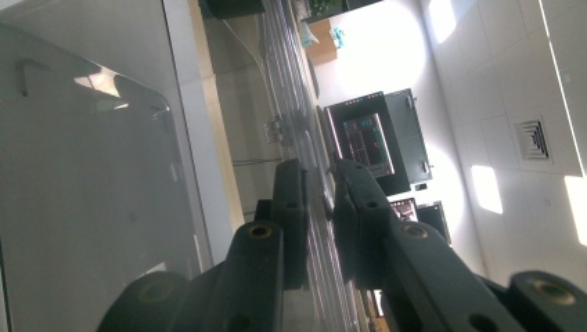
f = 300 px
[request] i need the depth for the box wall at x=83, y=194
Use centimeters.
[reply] 17.9cm
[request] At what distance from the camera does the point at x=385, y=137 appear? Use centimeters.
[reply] 173.2cm
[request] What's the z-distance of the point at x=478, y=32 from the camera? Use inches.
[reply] 117.1in
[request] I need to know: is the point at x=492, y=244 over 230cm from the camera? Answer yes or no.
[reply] yes
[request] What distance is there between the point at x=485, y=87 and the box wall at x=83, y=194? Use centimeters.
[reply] 365.9cm
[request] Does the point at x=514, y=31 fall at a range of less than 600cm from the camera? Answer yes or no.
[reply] yes
